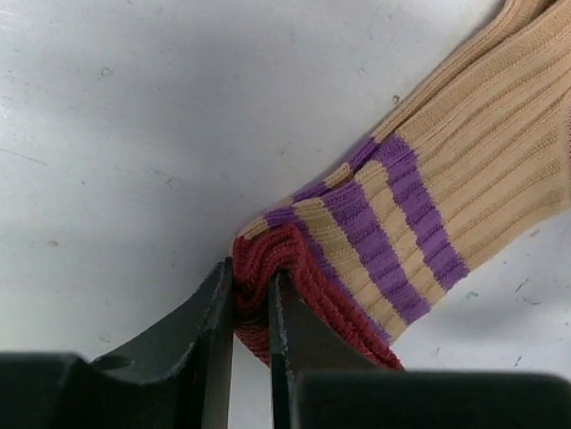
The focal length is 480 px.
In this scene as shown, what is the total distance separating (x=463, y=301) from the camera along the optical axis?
20.8cm

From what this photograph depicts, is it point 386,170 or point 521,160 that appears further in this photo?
point 521,160

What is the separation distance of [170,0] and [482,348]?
8.03 inches

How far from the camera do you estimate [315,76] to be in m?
0.137

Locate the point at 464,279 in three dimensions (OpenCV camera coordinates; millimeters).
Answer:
(75, 27, 202)

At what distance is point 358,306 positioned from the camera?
0.169 meters

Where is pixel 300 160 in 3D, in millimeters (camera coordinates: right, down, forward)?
(5, -16, 147)

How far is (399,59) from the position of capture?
0.480 feet

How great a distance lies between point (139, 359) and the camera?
0.243ft

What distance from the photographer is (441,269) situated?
0.184 m

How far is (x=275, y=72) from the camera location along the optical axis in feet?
0.433

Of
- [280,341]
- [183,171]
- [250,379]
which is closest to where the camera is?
[280,341]

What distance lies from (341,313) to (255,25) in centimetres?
9.5

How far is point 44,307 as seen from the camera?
0.434 feet

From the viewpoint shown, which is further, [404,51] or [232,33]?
[404,51]

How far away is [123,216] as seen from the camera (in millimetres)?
131

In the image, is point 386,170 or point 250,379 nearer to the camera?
point 386,170

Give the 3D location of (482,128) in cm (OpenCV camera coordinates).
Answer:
(6.8, -2.9, 16.6)

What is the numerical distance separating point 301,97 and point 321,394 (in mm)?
115

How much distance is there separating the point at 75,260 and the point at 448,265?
5.22 inches

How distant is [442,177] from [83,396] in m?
0.150

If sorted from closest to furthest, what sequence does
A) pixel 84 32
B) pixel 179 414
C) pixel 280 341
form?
pixel 179 414
pixel 280 341
pixel 84 32
